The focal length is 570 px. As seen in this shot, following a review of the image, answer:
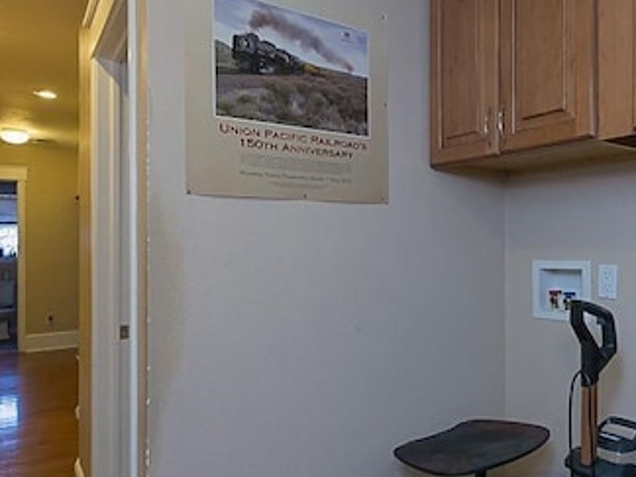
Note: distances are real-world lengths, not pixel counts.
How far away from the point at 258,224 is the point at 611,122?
3.28 ft

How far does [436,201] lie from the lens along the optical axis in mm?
1993

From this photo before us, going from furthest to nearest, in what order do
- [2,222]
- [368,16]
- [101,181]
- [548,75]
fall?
1. [2,222]
2. [101,181]
3. [368,16]
4. [548,75]

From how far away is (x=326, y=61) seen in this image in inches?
69.9

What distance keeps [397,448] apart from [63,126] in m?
5.72

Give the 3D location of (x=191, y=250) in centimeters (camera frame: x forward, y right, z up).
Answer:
(159, -31, -3)

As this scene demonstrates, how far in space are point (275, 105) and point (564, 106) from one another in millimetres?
817

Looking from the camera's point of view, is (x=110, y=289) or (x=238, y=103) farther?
(x=110, y=289)

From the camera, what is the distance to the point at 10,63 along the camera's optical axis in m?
4.38

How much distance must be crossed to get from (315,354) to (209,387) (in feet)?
1.05

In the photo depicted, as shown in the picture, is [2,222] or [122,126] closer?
[122,126]

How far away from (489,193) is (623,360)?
30.9 inches

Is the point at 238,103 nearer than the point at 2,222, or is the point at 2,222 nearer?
the point at 238,103

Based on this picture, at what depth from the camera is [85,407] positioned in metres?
2.70

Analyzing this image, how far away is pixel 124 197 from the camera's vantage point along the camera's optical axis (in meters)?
2.40

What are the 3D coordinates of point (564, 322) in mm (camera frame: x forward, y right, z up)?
(1912, 888, -306)

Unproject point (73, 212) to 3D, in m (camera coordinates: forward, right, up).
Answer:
(7.90, -2.93, 0.30)

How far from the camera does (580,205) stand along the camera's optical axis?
6.08 ft

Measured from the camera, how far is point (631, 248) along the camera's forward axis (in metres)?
1.67

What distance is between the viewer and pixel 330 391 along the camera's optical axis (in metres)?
1.78

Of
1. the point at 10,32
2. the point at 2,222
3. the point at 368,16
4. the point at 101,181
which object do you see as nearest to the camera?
the point at 368,16

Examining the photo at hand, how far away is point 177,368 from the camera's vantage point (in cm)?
157

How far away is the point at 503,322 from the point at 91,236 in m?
1.69
